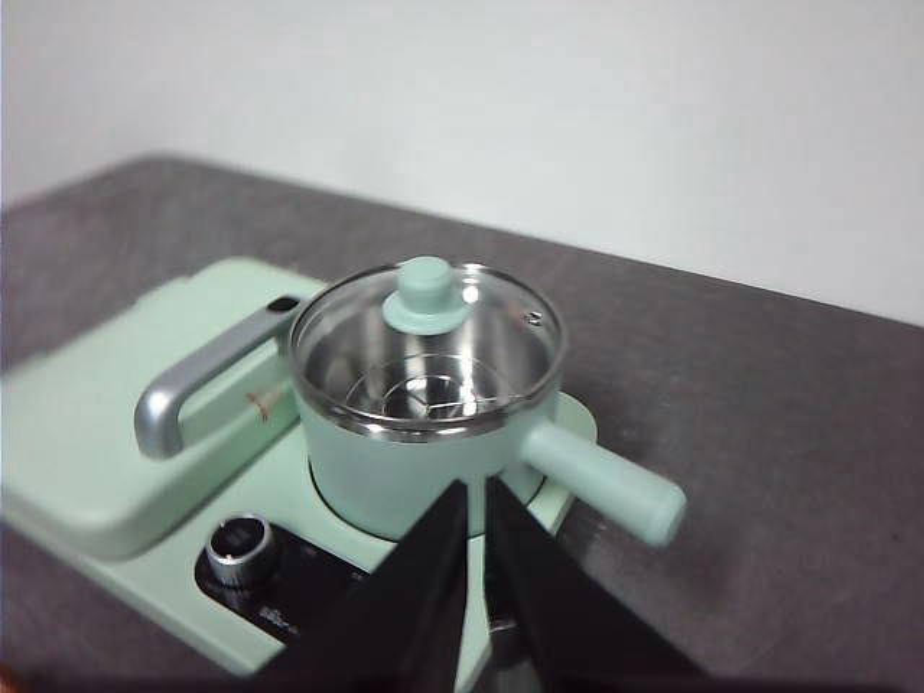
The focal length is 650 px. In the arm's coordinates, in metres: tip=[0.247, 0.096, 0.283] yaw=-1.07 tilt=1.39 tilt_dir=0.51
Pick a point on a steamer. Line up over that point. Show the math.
Steamer: pixel (420, 464)
Going straight down, the gripper lands: below the picture
Gap right in the picture ≈ -0.030 m
Gap up in the picture ≈ 0.157 m
Picture right, in the arm's axes = (cos(yaw), sin(yaw)) = (cos(-1.07), sin(-1.07)) = (0.480, -0.877)
Picture up, in the arm's axes = (-sin(yaw), cos(yaw)) = (0.877, 0.480)
Move = gap right × picture right + gap up × picture up = -0.030 × (0.480, -0.877) + 0.157 × (0.877, 0.480) = (0.123, 0.102) m
New position = tip + move = (0.247, 0.096) + (0.123, 0.102) = (0.370, 0.198) m
Distance to move = √(0.123² + 0.102²) = 0.160 m
Lined up before moving (within 0.02 m)? 0.160 ≥ 0.02, so no
